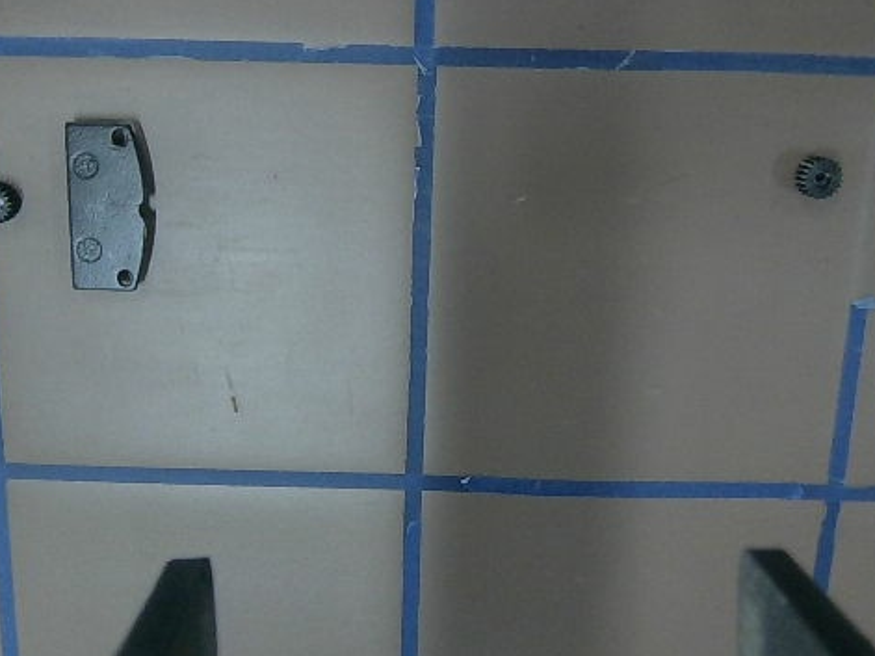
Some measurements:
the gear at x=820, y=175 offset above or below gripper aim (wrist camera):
up by 7.0 centimetres
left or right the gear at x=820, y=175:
right
